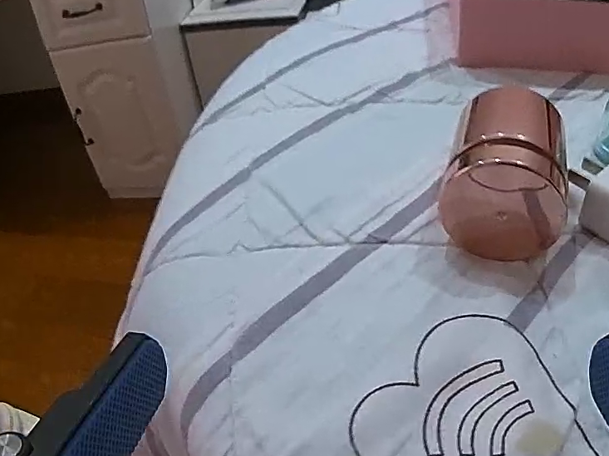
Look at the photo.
**Quick check: width of the shiny copper cup at (503, 183) (m)? Roughly is fine. Reply in plain English.**
Edge to edge, the shiny copper cup at (503, 183) spans 0.04 m.

